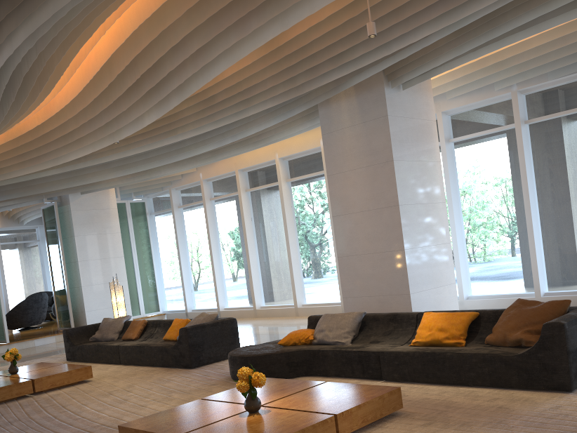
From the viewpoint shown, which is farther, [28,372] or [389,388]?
[28,372]

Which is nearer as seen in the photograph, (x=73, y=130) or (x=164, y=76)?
(x=164, y=76)

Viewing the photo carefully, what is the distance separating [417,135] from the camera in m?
9.18

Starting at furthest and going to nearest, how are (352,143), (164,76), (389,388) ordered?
(352,143), (164,76), (389,388)

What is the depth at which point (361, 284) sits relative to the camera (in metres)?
9.16

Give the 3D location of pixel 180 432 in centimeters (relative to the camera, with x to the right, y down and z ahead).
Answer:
(-78, 155, 438)

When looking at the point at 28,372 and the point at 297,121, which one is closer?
the point at 28,372

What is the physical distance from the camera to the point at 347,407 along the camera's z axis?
4.44 metres

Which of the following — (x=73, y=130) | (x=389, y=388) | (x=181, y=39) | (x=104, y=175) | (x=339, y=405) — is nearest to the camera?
(x=339, y=405)

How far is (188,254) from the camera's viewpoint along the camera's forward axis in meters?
16.7

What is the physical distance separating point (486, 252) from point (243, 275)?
6.47 m

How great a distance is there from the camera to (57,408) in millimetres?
6914

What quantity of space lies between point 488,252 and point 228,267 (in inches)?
277

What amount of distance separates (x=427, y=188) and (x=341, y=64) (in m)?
2.42

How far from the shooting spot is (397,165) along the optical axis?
344 inches

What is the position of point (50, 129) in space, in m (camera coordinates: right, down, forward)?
(-3.78, -1.37, 10.21)

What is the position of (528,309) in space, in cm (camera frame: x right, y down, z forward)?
(220, 85, 557)

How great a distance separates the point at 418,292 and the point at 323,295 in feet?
15.7

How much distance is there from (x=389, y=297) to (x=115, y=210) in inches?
379

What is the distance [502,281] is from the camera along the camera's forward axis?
1040 centimetres

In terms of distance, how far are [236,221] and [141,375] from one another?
7132 millimetres

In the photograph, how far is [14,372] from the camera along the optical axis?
28.3 feet

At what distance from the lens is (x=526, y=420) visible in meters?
4.23
